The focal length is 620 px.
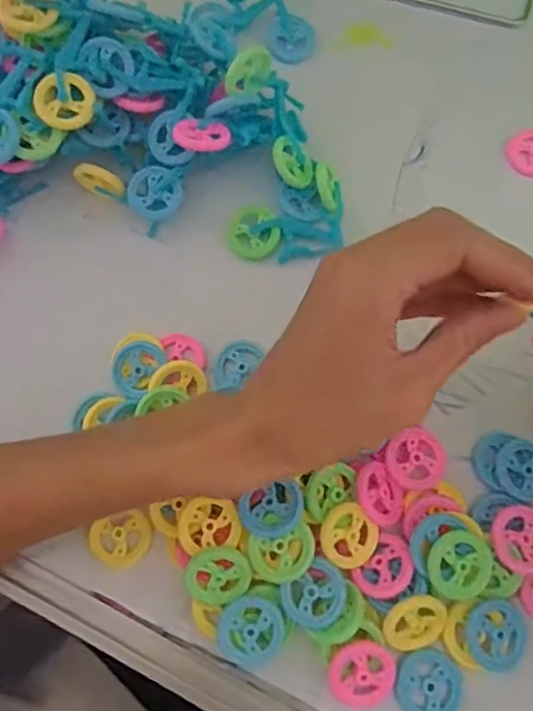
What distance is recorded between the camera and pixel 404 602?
0.28m

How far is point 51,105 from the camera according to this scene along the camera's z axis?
0.31m

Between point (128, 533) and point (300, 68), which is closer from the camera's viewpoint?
point (128, 533)

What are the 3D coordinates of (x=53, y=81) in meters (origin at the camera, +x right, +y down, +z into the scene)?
(-0.108, -0.139, 0.303)

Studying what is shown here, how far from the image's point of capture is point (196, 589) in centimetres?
28.7

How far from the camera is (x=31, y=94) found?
0.31m

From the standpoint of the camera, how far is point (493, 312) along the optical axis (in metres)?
0.24

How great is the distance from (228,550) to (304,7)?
0.33 m

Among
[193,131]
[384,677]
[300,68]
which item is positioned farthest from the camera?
[300,68]

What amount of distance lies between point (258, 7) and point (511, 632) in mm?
374

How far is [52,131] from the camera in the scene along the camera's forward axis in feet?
1.03

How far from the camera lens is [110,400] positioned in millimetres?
313

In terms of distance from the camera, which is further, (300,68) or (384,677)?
(300,68)

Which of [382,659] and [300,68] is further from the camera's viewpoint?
[300,68]

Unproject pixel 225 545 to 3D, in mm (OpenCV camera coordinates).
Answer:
(-19, 87, 289)

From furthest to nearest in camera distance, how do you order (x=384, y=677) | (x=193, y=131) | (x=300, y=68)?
(x=300, y=68) → (x=193, y=131) → (x=384, y=677)

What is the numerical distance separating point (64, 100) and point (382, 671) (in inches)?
12.25

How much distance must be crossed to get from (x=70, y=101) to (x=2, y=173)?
0.06 m

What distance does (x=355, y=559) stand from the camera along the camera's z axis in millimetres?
294

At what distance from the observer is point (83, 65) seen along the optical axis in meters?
0.31

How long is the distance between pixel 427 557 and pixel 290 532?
6.3 centimetres

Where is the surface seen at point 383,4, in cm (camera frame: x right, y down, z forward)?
(7.8, -23.4, 39.6)

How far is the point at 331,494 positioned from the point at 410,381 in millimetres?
87
